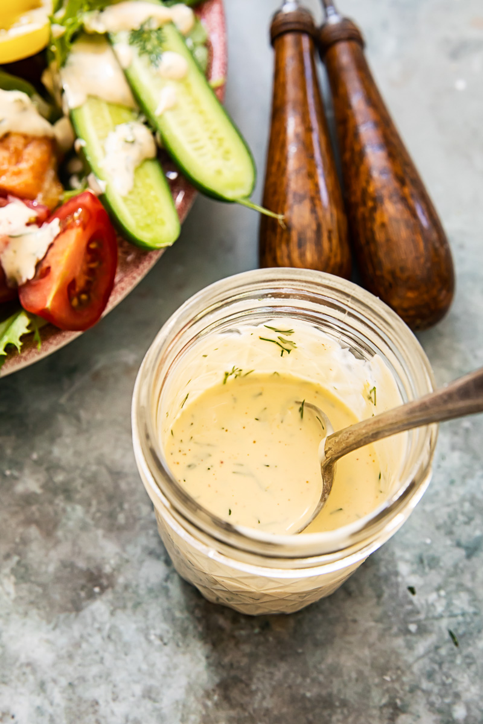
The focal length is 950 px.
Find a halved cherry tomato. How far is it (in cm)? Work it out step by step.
Position in the image: (75, 268)
Edge pixels: (57, 326), (95, 196)
Size in pixels = √((95 - 57)² + (326 - 196)²) = 135 px
True size ≈ 4.1 cm
Depth = focal length × true size / size in pixels = 950 × 4.1 / 135 = 28.9 cm
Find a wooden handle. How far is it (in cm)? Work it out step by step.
Position in the image: (384, 189)
Edge pixels: (332, 22), (428, 326)
Size in pixels = √((428 - 332)² + (326 - 22)²) = 319 px
True size ≈ 10.6 cm
Depth = focal length × true size / size in pixels = 950 × 10.6 / 319 = 31.6 cm
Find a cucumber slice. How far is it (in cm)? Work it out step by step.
Position in the image: (193, 123)
Edge pixels: (118, 33), (243, 198)
Size in pixels = √((243 - 118)² + (198 - 33)²) = 207 px
True size ≈ 6.8 cm
Depth = focal length × true size / size in pixels = 950 × 6.8 / 207 = 31.2 cm
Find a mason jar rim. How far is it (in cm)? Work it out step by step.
Position in the image: (253, 536)
Edge pixels: (255, 269), (308, 562)
Size in pixels = √((308 - 255)² + (562 - 269)²) = 298 px
True size ≈ 7.3 cm
Depth = focal length × true size / size in pixels = 950 × 7.3 / 298 = 23.3 cm
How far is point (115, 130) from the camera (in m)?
0.310
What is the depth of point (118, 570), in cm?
30.1
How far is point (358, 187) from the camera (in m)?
0.320
